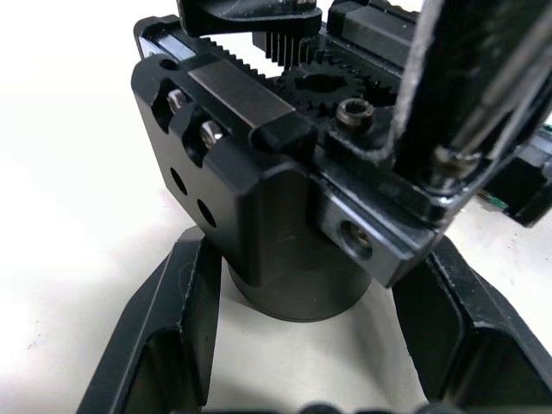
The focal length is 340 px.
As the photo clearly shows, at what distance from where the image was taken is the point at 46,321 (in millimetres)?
93

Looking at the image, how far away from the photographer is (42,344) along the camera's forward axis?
0.089 metres

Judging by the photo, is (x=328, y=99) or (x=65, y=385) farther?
(x=65, y=385)

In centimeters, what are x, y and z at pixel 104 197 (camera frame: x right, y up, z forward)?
(-6.1, 0.3, 12.2)

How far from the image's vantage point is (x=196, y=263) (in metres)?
0.069

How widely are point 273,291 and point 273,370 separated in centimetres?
2.4

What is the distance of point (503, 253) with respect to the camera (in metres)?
0.112

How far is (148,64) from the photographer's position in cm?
6.6

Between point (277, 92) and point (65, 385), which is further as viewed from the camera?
point (65, 385)

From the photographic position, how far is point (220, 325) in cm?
9.5

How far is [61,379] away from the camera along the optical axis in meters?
0.085

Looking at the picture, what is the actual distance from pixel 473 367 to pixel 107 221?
4.32 inches

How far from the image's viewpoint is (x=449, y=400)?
0.066m

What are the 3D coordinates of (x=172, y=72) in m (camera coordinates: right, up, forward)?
(-0.019, 0.025, 0.064)

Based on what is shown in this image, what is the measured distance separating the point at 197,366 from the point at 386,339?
54mm

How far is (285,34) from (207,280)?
55 mm

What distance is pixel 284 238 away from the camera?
0.062 metres

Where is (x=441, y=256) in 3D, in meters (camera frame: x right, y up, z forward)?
(0.033, -0.010, 0.069)

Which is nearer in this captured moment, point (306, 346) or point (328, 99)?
point (328, 99)
